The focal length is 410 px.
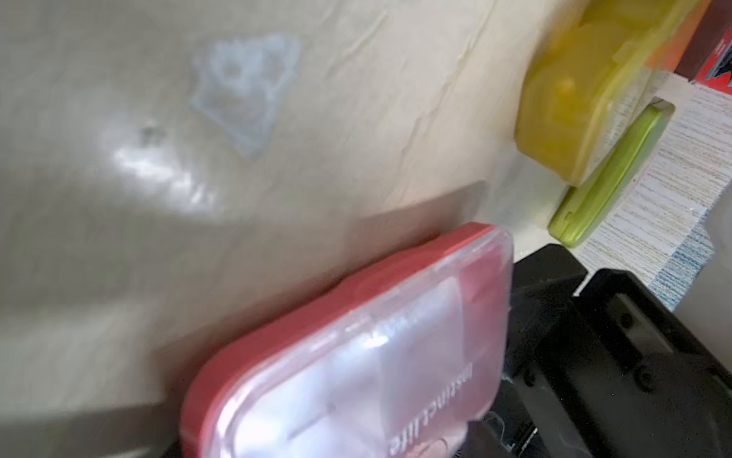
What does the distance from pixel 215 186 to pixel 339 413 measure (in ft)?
0.167

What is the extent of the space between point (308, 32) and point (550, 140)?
94 millimetres

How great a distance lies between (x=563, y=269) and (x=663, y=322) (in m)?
0.038

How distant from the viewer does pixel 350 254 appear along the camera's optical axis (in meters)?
0.089

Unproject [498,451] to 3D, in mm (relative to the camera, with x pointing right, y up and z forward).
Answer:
(27, -43, 88)

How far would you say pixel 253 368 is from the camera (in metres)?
0.066

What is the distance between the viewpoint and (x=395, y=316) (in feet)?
0.297

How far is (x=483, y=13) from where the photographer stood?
3.02 inches

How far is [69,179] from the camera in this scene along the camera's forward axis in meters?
0.041

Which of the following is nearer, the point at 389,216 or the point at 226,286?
the point at 226,286

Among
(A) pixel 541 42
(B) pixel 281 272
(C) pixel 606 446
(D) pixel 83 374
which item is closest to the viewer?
(D) pixel 83 374

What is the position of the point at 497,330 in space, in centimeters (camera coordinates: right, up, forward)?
(4.1, -2.9, 13.3)

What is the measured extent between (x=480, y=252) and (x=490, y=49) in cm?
4.9

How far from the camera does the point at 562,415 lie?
0.605 feet

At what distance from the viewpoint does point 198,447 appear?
2.45 inches

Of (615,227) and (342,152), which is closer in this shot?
(342,152)

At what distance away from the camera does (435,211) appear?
0.109m

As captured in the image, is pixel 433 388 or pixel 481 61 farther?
pixel 433 388

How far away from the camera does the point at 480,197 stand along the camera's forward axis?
0.128 metres

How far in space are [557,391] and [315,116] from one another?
0.178m

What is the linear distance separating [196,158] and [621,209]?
31.70 inches

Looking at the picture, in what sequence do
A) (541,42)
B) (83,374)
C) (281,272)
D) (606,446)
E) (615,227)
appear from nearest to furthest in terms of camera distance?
(83,374), (281,272), (541,42), (606,446), (615,227)

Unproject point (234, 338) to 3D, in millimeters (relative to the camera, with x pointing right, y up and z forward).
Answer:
(-24, -19, 75)
